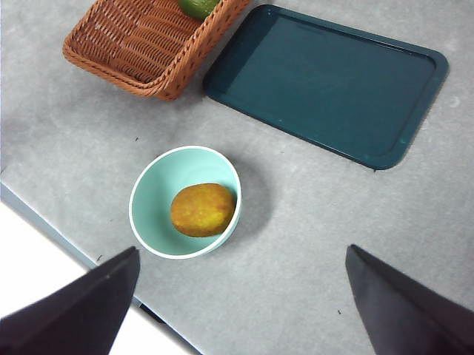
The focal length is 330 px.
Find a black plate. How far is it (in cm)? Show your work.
Location: (326, 82)
Opposite edges: (232, 37), (424, 118)
Span in pixels = sqrt((424 - 232)^2 + (118 - 37)^2) = 208 px
True span: about 27.2 cm
Distance from the camera = focal length * true span / span in pixels = 330 * 27.2 / 208 = 43.2 cm
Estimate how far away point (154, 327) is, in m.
0.35
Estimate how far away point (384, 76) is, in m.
0.40
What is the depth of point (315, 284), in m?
0.33
